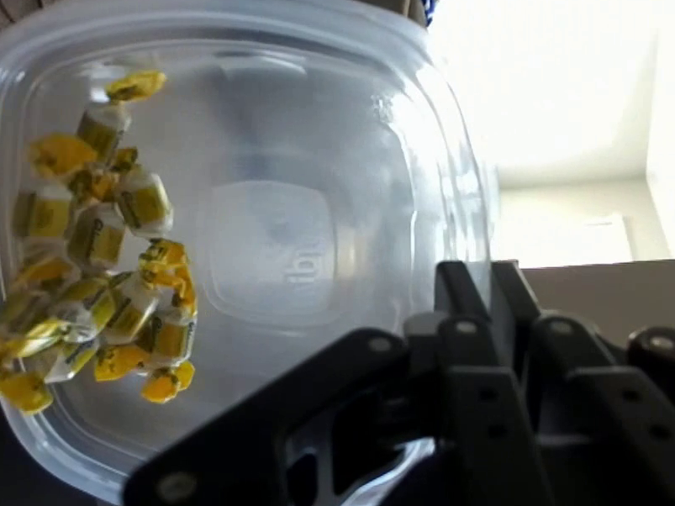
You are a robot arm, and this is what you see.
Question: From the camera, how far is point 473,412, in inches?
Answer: 3.7

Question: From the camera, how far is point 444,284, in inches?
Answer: 6.2

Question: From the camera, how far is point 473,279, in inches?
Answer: 6.3

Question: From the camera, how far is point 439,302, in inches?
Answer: 6.1

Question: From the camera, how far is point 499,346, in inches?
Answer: 5.7

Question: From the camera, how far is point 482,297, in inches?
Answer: 6.3

